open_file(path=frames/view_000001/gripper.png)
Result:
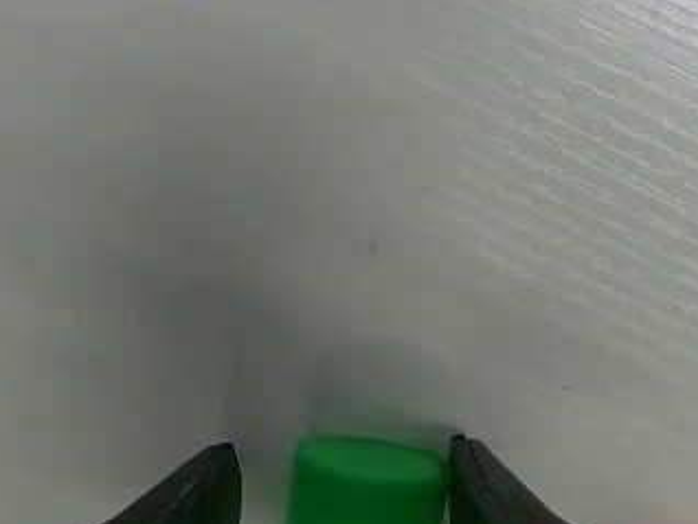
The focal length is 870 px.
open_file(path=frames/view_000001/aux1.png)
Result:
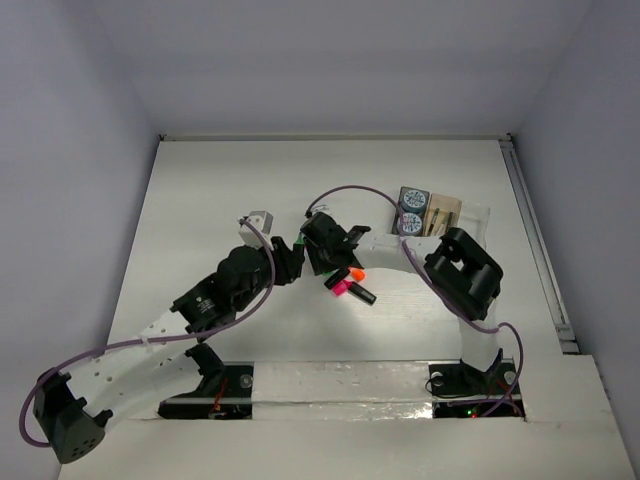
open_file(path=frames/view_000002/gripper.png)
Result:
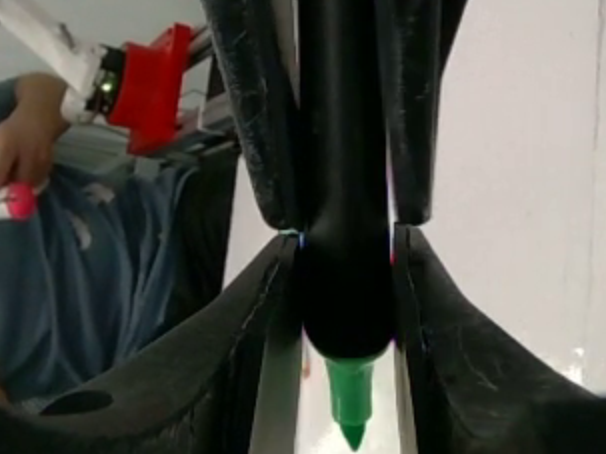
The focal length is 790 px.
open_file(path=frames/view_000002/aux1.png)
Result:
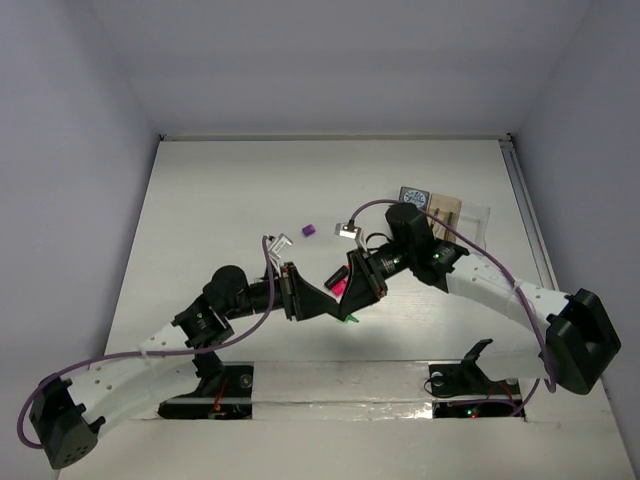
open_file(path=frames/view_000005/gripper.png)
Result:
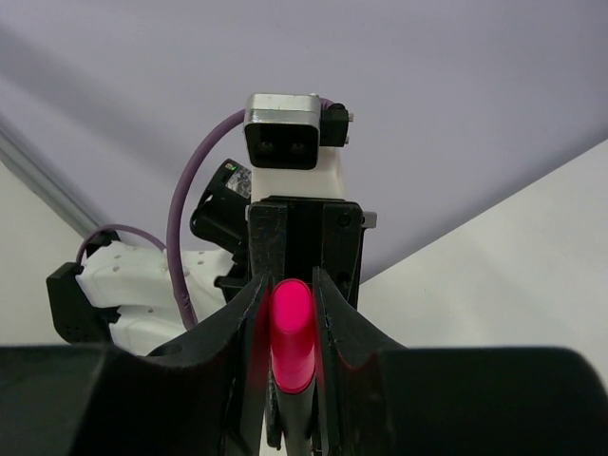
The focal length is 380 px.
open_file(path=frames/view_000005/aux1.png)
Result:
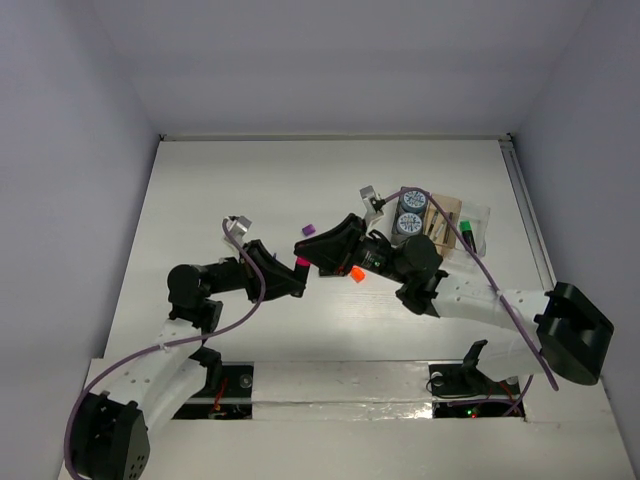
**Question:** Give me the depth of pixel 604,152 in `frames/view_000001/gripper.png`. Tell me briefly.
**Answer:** Roughly 13.2 centimetres.

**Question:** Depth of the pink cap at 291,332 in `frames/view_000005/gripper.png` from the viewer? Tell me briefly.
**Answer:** Around 11.5 centimetres.

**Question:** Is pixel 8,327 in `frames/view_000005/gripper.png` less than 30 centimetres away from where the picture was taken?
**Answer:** No.

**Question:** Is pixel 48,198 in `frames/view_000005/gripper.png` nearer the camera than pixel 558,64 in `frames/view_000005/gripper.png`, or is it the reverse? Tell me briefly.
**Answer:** That would be pixel 558,64 in `frames/view_000005/gripper.png`.

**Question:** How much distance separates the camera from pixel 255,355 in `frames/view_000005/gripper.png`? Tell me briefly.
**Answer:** 8.4 centimetres.

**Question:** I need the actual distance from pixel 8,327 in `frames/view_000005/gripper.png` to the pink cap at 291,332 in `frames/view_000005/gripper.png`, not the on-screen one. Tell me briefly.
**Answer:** roughly 91.6 centimetres

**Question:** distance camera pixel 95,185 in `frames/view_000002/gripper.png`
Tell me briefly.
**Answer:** Close to 90.0 centimetres.

